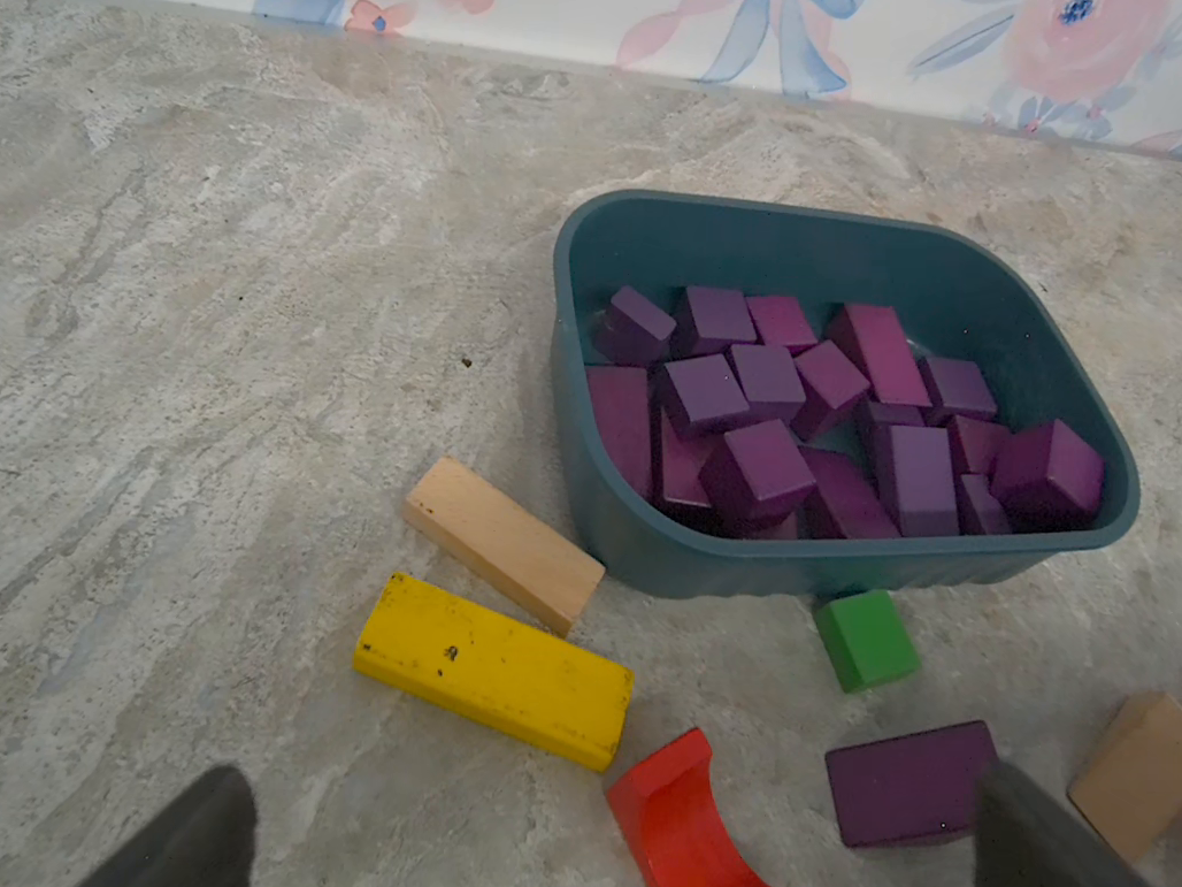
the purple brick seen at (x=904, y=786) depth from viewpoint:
10.3 in
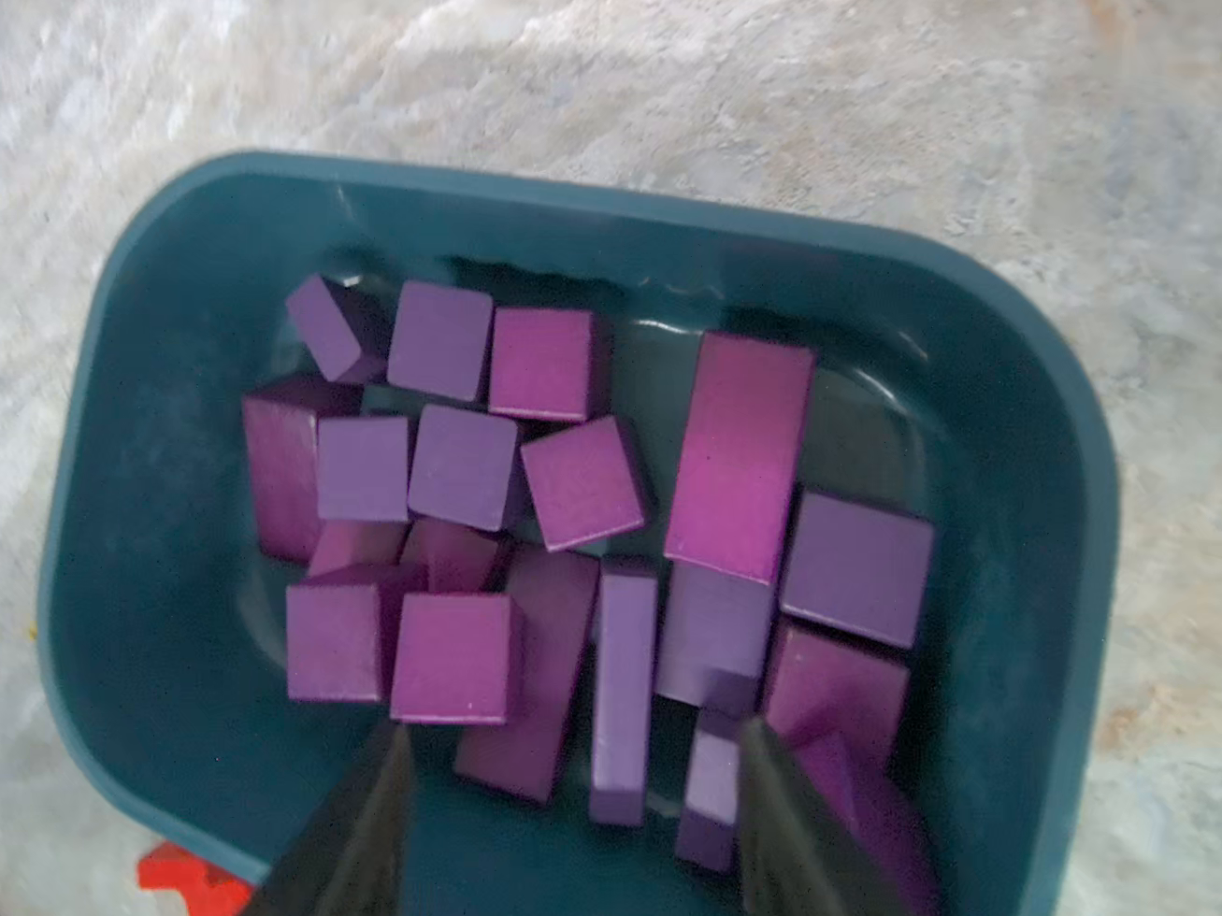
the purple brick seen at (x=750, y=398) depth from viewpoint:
5.7 in
